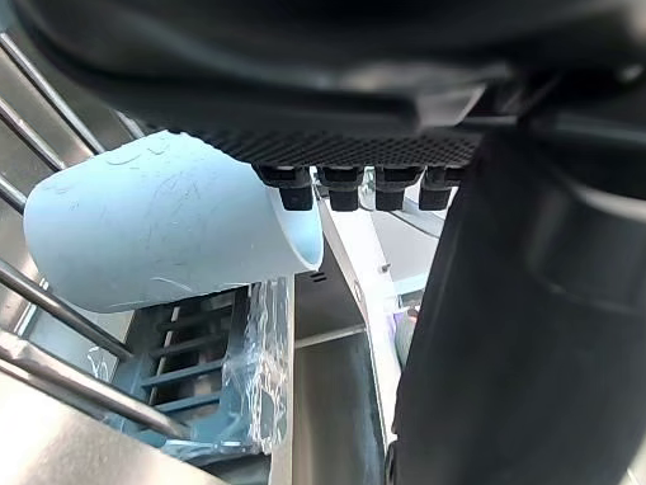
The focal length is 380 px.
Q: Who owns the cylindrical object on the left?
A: Can't tell from the photo.
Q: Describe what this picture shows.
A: A black gripper is close to a pale, light-blue or white cup lying on its side near metal bars, with a dark slatted piece and clear plastic below it.
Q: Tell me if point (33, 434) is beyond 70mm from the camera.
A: yes
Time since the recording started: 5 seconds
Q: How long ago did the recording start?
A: The recording started 5 seconds ago.
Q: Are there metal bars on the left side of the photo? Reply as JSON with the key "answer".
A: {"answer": "yes"}
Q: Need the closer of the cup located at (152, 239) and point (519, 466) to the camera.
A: point (519, 466)
